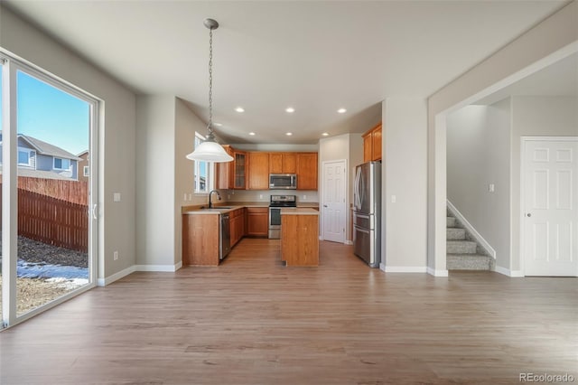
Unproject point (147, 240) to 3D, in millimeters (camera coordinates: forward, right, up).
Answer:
(3658, -2256, -771)

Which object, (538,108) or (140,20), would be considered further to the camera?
(538,108)

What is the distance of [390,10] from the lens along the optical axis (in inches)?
75.2

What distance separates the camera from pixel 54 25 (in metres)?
2.13

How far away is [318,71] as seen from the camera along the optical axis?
114 inches

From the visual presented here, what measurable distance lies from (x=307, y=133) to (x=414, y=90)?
2.77m

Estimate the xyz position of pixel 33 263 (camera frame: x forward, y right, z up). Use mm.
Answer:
(2309, -2570, -714)

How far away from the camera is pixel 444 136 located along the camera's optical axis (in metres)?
3.54

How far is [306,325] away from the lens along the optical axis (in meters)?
2.14

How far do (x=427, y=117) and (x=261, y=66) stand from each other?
2779 mm

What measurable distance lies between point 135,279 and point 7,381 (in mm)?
1850

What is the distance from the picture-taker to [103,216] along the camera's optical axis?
10.1 ft

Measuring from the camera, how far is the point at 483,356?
1742mm

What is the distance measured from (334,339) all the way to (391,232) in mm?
2284

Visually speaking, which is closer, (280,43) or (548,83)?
(280,43)

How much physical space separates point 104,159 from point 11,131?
3.28 ft

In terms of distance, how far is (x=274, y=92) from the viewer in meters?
3.50

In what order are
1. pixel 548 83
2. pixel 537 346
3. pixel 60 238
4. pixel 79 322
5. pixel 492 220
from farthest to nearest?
pixel 492 220 > pixel 548 83 > pixel 60 238 > pixel 79 322 > pixel 537 346

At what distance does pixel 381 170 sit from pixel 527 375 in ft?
9.65

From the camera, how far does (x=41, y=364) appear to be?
1.63 metres

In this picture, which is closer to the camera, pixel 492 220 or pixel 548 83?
pixel 548 83

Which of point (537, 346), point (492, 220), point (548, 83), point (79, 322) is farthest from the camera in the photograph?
point (492, 220)

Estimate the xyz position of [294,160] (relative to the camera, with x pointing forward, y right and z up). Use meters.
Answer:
(6.86, 0.18, 0.96)
